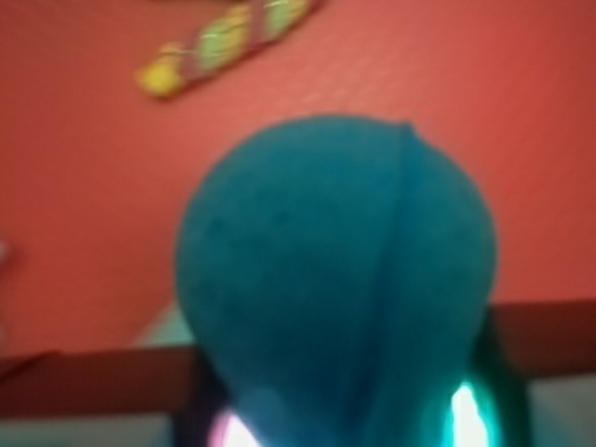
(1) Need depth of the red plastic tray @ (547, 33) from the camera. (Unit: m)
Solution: 0.238 m.
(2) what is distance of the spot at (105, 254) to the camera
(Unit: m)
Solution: 0.253 m.
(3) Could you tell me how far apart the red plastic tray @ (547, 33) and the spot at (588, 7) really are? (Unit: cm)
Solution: 2.4 cm.
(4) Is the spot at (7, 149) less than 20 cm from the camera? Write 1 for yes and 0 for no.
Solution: 0
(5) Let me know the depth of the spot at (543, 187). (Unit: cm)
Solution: 24.3 cm.
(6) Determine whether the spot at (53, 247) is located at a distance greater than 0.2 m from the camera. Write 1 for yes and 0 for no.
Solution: 1
